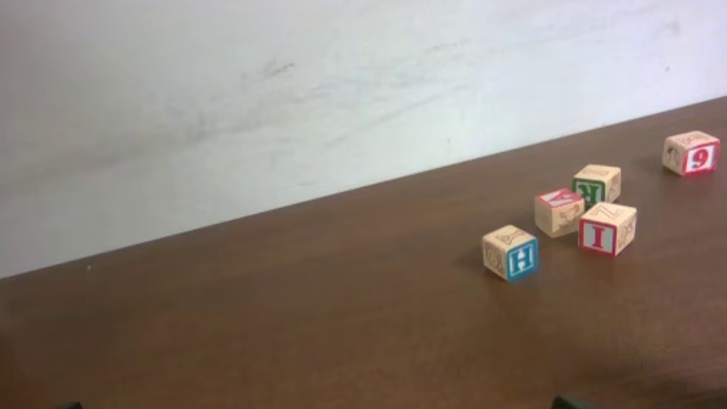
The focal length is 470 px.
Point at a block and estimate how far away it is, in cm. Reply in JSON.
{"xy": [509, 244], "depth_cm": 37.3}
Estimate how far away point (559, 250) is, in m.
0.400
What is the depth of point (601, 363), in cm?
29.2
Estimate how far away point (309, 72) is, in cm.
54.9
